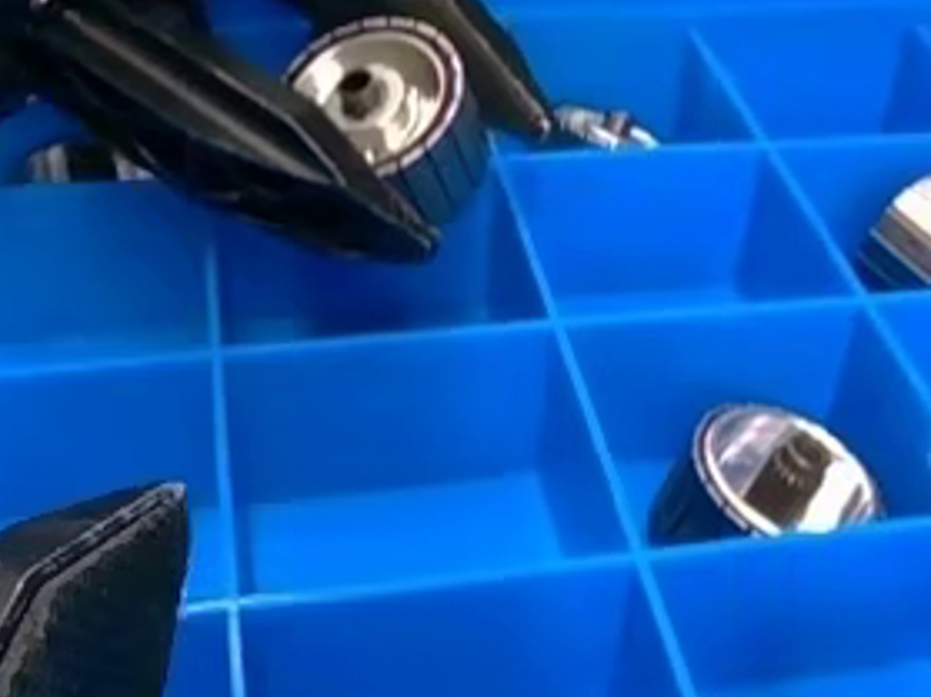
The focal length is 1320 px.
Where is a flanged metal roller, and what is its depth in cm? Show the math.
Pixel: (385, 75)
Edges: (337, 29), (483, 180)
Size in pixels = √((483 - 337)² + (180 - 29)²) = 210 px
True size ≈ 3.6 cm
Distance from the camera = focal length · true size / size in pixels = 1320 · 3.6 / 210 = 22.6 cm
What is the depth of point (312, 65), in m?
0.223
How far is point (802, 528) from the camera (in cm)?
20.0
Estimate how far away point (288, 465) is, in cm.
22.0
